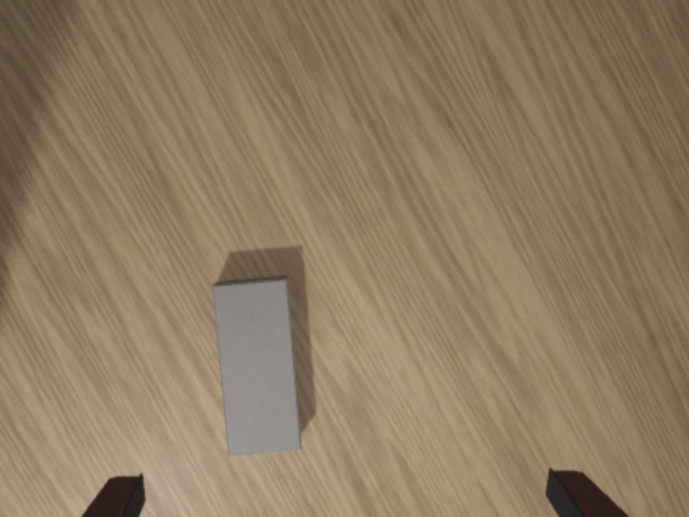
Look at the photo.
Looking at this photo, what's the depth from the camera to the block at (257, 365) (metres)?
0.312 m
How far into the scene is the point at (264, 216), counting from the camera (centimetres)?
33.1 cm
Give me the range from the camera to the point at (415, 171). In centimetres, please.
34.0 cm
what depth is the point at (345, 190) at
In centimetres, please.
33.6 cm
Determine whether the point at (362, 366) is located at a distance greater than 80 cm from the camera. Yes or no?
No
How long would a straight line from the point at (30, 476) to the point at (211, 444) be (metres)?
0.119 m
